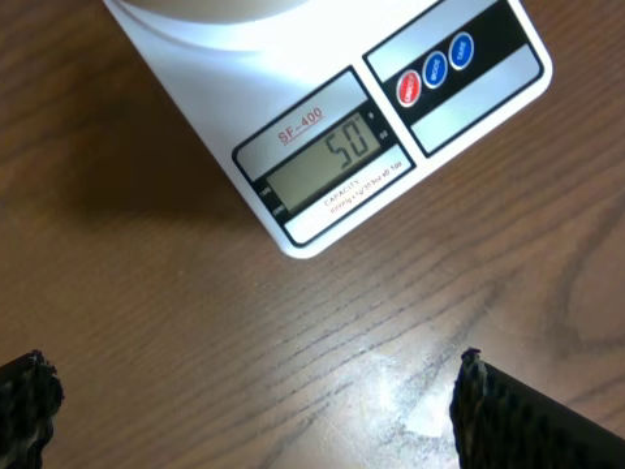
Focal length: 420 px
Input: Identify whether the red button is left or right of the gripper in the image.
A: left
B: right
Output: B
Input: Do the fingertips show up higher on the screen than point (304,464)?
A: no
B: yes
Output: B
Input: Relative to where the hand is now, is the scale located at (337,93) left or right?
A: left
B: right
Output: B
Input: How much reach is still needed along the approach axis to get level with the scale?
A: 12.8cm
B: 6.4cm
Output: A
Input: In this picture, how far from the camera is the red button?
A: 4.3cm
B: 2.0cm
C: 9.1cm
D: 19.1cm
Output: D
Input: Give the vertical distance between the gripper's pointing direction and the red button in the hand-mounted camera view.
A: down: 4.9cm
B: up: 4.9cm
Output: B
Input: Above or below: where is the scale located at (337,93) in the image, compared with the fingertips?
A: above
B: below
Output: A
